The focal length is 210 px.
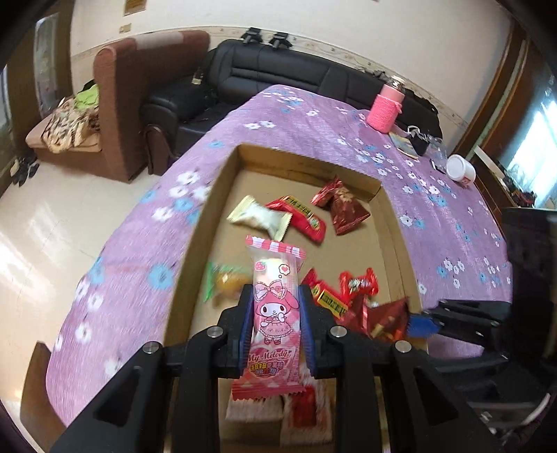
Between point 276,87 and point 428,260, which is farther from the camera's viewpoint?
point 276,87

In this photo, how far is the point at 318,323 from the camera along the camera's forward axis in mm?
85

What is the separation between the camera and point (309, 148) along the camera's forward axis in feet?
1.123

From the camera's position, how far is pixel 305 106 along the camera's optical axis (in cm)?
47.6

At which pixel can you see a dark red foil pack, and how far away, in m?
(345, 206), 0.235 m

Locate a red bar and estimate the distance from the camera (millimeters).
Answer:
(303, 218), 220 millimeters

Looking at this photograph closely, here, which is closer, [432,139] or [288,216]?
[288,216]

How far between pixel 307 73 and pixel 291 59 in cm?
15.2

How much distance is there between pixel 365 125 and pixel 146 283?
2.091 ft

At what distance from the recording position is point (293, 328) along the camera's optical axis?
10.1cm

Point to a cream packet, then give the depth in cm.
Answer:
(259, 218), 20.1 cm

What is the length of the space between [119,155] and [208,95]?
681 millimetres

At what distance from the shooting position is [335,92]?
3.867 ft

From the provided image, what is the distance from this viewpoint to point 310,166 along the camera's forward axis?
0.865 ft

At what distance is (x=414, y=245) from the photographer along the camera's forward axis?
10.63 inches

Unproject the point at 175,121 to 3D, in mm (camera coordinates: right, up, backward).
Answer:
(-554, 615, -961)

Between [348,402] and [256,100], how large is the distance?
0.546 m

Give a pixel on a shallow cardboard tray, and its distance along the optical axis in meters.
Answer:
(216,195), 0.198 meters

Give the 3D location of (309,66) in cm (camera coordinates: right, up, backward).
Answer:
(21.8, 113.0, -110.2)

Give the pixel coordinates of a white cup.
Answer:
(461, 169)

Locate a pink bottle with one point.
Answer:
[385,106]

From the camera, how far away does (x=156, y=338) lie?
128 mm

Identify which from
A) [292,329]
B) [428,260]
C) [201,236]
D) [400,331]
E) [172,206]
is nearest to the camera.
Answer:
[292,329]
